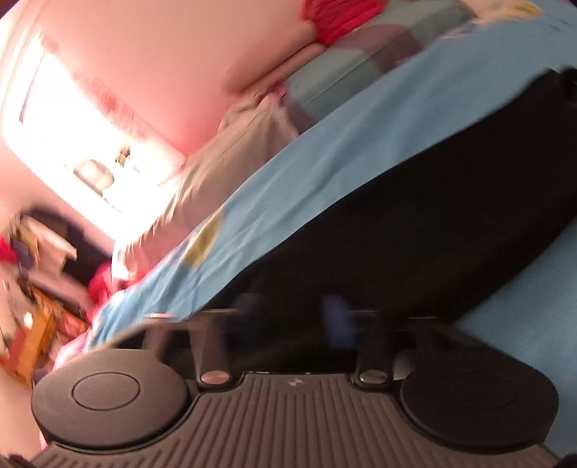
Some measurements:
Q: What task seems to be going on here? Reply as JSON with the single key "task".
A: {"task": "handling or arranging fabric-like items with a gripper"}
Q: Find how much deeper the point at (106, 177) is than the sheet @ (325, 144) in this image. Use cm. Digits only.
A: 173.5
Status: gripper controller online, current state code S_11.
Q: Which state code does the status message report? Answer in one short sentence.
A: The reported state code is S_11.
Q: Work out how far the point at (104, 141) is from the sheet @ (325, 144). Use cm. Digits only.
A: 222.6
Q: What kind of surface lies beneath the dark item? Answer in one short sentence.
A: It lies on a light blue surface that looks like fabric.
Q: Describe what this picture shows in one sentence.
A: A tilted, blurry close-up shows a black gripper in front of a dark item on a light blue surface, with pinkish and red fabric-like items and a bright area behind.
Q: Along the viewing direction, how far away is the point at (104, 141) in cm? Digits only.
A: 171.0
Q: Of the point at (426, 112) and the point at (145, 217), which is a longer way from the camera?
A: point at (145, 217)
